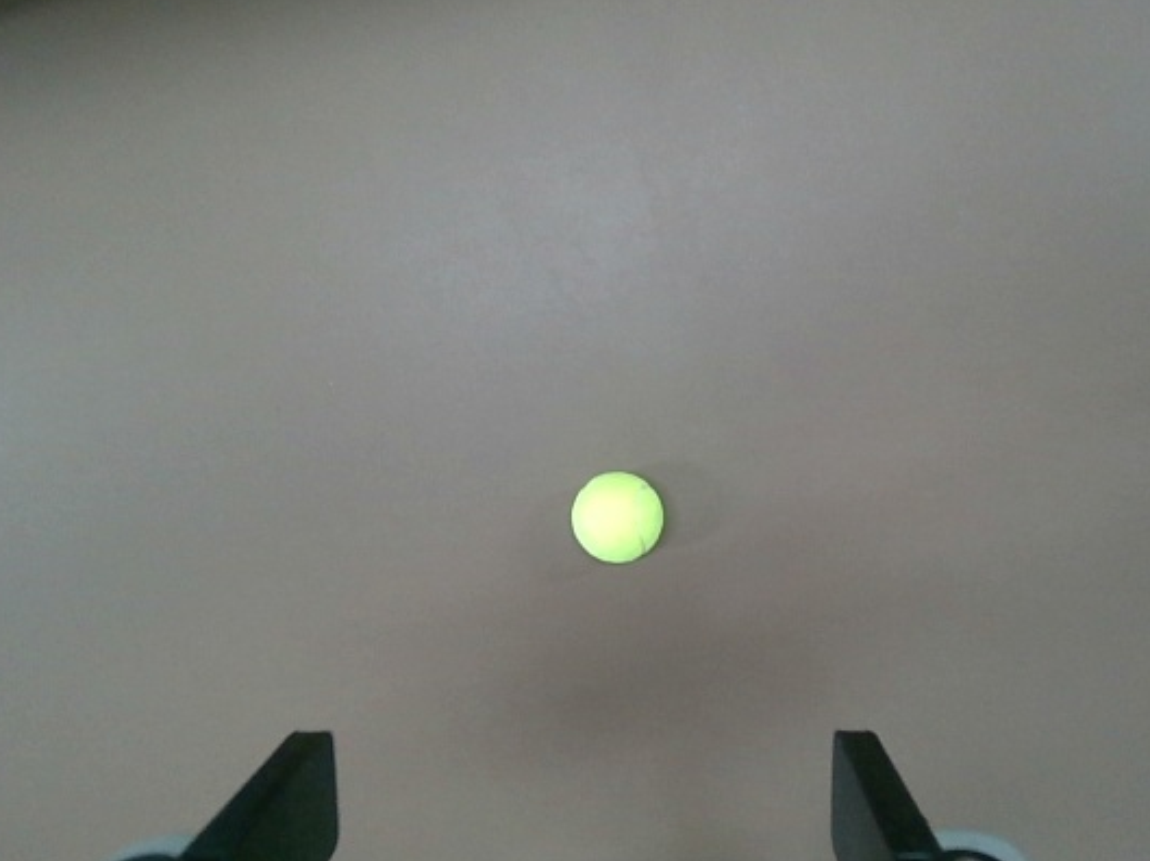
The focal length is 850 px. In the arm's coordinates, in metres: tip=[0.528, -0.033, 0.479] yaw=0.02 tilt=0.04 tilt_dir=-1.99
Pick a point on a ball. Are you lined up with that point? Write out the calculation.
Ball: pixel (616, 520)
Spot straight below the gripper: (636, 431)
Gap right in the image ≈ -0.014 m
Gap up in the image ≈ -0.056 m
Image right, in the arm's axes = (cos(yaw), sin(yaw)) = (cos(0.02), sin(0.02)) = (1.000, 0.020)
Image up, in the arm's axes = (-sin(yaw), cos(yaw)) = (-0.020, 1.000)
Move = gap right × image right + gap up × image up = -0.014 × (1.000, 0.020) + (-0.056) × (-0.020, 1.000) = (-0.013, -0.056) m
Target = tip + move = (0.528, -0.033) + (-0.013, -0.056) = (0.515, -0.089) m
Length of the move = √((-0.013)² + (-0.056)²) = 0.057 m
Lined up (within 0.02 m)? 0.057 ≥ 0.02, so no
